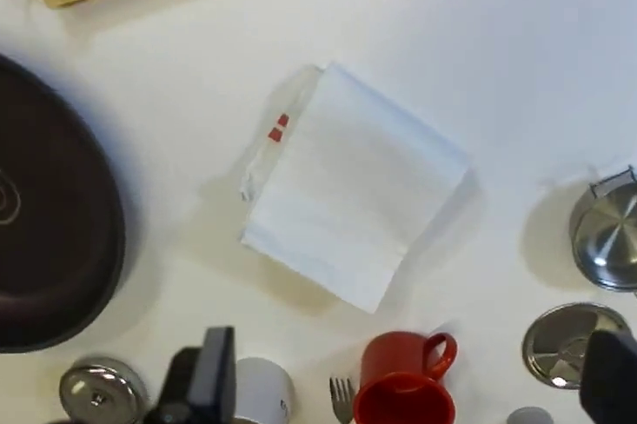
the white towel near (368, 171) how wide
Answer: 14.2 cm
